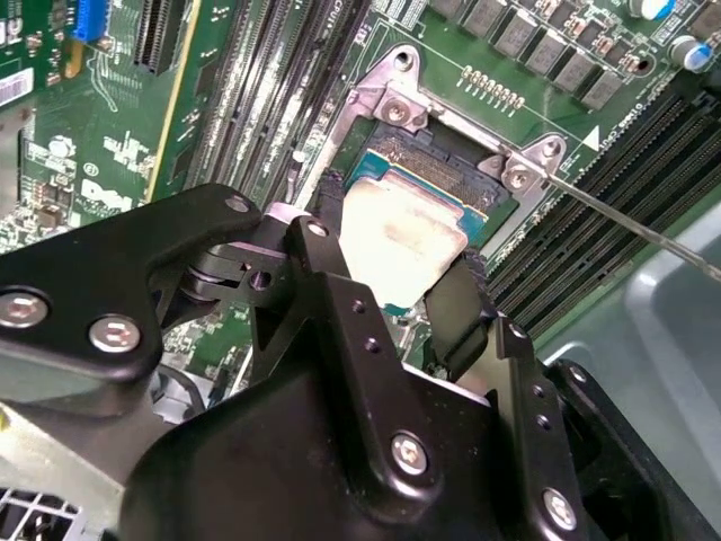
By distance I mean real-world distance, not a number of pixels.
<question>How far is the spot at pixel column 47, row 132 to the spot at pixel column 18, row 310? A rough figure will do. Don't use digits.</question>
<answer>Thirteen centimetres.</answer>
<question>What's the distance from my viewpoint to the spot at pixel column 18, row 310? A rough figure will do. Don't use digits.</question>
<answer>Six centimetres.</answer>
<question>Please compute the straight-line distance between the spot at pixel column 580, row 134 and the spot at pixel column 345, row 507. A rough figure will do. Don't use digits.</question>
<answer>Thirteen centimetres.</answer>
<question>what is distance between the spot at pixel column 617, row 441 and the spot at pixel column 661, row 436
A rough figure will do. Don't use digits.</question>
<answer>Seven centimetres.</answer>
